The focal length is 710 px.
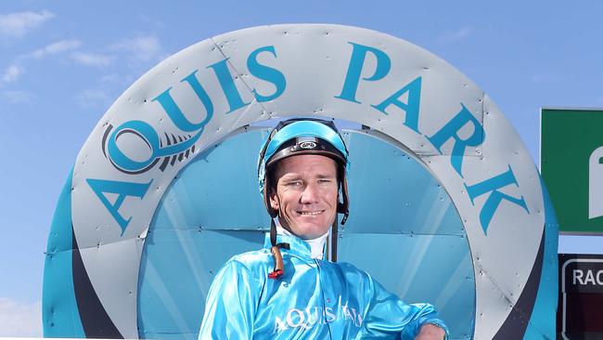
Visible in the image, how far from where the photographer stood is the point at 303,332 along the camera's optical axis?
2.29 m

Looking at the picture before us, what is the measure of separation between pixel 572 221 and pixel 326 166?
5.42m

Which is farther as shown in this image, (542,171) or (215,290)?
(542,171)

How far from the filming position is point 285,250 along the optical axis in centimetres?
248

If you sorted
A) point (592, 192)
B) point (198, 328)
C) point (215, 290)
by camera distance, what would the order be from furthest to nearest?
1. point (592, 192)
2. point (198, 328)
3. point (215, 290)

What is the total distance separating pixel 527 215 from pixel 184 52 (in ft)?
11.2

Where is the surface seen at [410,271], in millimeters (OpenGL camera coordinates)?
(925, -862, -6016)

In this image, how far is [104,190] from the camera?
242 inches

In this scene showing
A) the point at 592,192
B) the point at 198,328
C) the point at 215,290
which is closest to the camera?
the point at 215,290

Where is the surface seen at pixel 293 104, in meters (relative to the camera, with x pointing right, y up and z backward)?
(-0.07, 0.58, -6.25)

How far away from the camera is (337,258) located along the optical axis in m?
5.97

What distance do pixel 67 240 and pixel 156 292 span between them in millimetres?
908

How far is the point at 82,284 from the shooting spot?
19.8ft

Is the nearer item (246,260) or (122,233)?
(246,260)

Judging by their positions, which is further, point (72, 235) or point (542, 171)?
point (542, 171)

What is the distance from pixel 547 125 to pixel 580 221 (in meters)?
1.02

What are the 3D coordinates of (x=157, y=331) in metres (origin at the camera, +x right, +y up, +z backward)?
(-1.21, -1.35, -5.96)

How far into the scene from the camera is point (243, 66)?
20.8ft

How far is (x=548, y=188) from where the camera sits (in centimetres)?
717

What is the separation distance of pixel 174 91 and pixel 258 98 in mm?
746

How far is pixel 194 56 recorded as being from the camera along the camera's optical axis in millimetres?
6375

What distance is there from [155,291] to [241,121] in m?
1.63

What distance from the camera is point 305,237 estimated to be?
2523 millimetres
